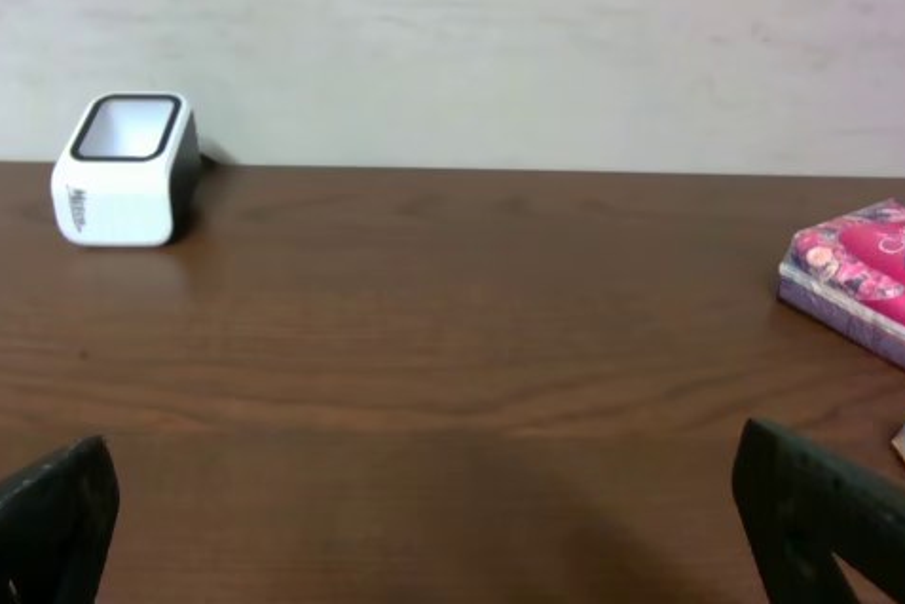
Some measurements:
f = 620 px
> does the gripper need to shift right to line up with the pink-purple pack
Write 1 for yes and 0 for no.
1
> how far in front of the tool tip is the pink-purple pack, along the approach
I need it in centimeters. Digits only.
25.1
